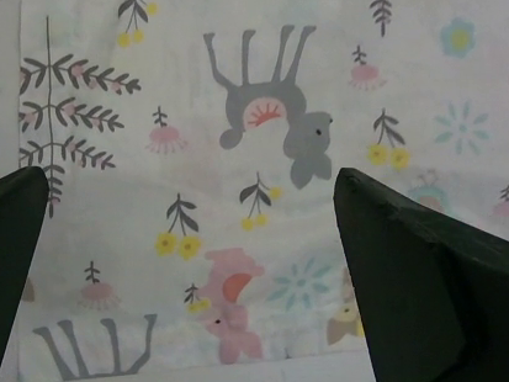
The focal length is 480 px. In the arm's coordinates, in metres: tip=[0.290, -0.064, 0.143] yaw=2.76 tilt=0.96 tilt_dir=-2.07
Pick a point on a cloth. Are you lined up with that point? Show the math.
Cloth: pixel (268, 8)
Where the gripper would land if it went straight down: (161, 168)
Gap right in the image ≈ 0.068 m
Gap up in the image ≈ 0.099 m
Image right, in the arm's axes = (cos(yaw), sin(yaw)) = (cos(2.76), sin(2.76)) = (-0.928, 0.372)
Image up, in the arm's axes = (-sin(yaw), cos(yaw)) = (-0.372, -0.928)
Move = gap right · image right + gap up · image up = 0.068 · (-0.928, 0.372) + 0.099 · (-0.372, -0.928) = (-0.100, -0.067) m
Target = tip + move = (0.290, -0.064) + (-0.100, -0.067) = (0.190, -0.131) m
Distance to move = √((-0.100)² + (-0.067)²) = 0.120 m
Lined up (within 0.02 m)? 0.120 ≥ 0.02, so no
